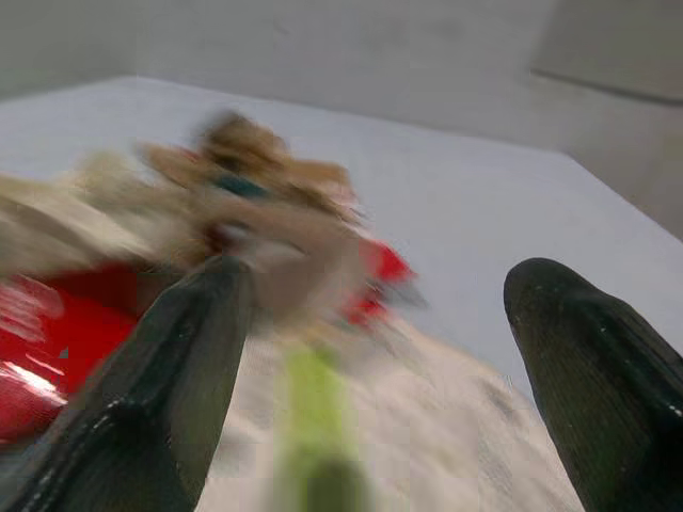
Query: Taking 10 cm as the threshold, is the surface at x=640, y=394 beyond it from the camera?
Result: No.
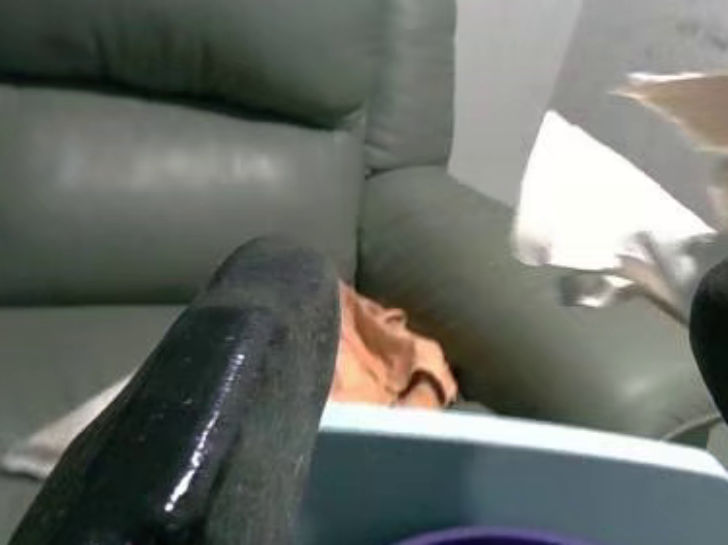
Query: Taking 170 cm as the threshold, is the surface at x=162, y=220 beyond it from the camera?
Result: No.
